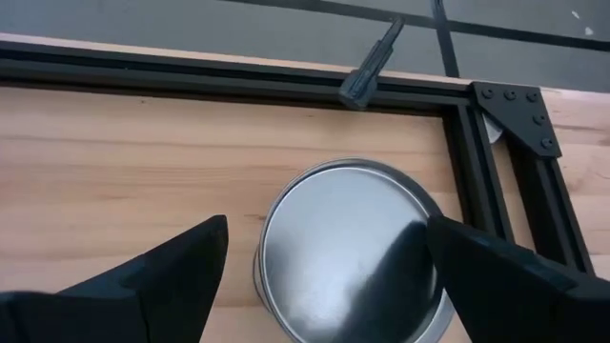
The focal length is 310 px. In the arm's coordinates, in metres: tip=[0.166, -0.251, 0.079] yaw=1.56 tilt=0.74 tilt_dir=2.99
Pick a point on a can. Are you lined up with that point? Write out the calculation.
Can: pixel (348, 250)
Going straight down, the gripper lands at: (330, 227)
Error right in the picture ~ 0.006 m
Error up in the picture ~ -0.008 m
Picture right, in the arm's axes = (cos(yaw), sin(yaw)) = (cos(1.56), sin(1.56)) = (0.011, 1.000)
Picture up, in the arm's axes = (-sin(yaw), cos(yaw)) = (-1.000, 0.011)
Move = error right * picture right + error up * picture up = 0.006 * (0.011, 1.000) + (-0.008) * (-1.000, 0.011) = (0.008, 0.006) m
Target = tip + move = (0.166, -0.251) + (0.008, 0.006) = (0.174, -0.245) m
Length of the move = sqrt(0.008**2 + 0.006**2) = 0.010 m
Lined up (within 0.02 m)? 0.010 < 0.02, so yes
